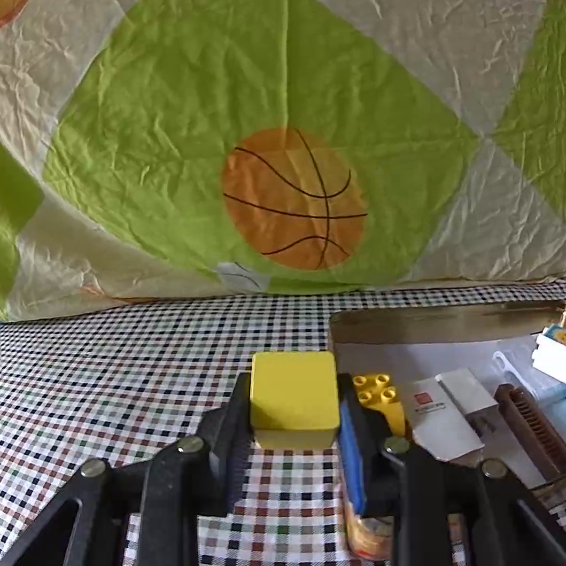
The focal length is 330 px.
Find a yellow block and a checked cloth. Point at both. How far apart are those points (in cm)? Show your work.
Yellow block: at (292, 387), depth ≈ 10.4 cm
Checked cloth: at (22, 402), depth ≈ 23.9 cm
Difference in the image plane ≈ 28.9 cm
Depth difference = 23.9 - 10.4 = 13.5 cm
Total distance = √(difference in the image plane² + depth difference²) = √(28.9² + 13.5²) = 31.9 cm
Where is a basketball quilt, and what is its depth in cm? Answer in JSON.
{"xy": [105, 122], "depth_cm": 27.0}
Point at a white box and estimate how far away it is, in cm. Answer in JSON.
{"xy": [441, 428], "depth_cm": 18.1}
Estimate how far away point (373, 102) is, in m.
0.29
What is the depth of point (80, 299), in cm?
38.3
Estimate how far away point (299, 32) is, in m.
0.25
